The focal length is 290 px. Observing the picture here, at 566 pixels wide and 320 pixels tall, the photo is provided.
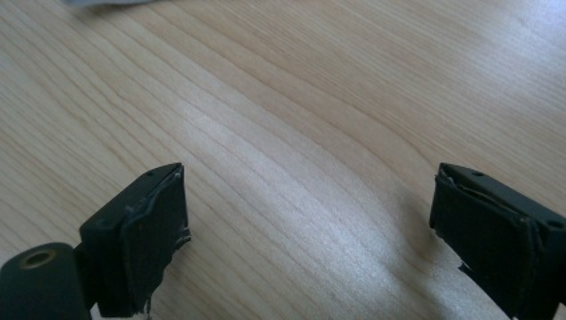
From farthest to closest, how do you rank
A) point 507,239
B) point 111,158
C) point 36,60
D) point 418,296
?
point 36,60 > point 111,158 > point 418,296 > point 507,239

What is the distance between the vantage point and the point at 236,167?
11.6cm

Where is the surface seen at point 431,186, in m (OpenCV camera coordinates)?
(0.057, 0.010, 0.111)

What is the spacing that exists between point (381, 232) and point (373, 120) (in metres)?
0.05

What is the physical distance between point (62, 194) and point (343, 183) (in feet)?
0.36

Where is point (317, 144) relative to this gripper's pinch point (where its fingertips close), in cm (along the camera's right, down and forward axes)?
(0.5, -1.3, 0.7)

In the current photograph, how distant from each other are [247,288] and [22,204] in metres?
0.09

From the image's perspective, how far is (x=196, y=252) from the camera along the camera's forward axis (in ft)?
0.34

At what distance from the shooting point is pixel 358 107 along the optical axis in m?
0.13

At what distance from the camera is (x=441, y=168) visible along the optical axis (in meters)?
0.09

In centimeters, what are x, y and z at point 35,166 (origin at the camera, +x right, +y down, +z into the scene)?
(-10.1, 0.3, 11.7)

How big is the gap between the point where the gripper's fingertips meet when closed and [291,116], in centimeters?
2.8

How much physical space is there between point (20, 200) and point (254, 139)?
93 mm

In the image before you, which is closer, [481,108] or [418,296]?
[418,296]

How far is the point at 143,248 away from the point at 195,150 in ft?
0.20

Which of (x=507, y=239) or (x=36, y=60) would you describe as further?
(x=36, y=60)

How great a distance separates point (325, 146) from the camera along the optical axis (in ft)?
0.39

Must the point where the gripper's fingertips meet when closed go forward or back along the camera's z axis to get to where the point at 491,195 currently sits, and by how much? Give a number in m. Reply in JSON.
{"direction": "back", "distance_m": 0.044}

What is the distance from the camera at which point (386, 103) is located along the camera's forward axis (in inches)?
4.99

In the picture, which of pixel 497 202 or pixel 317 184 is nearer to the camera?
pixel 497 202

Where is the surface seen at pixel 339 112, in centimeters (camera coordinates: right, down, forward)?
(2.5, -2.0, 12.5)

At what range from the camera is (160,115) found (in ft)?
0.41

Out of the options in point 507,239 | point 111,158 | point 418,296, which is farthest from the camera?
point 111,158

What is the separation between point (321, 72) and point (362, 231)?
73 mm

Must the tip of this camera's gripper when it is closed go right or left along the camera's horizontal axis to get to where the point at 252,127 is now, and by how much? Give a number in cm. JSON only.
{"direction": "left", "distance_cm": 2.1}

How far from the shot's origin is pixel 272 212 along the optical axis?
108mm

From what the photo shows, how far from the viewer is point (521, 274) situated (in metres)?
0.06
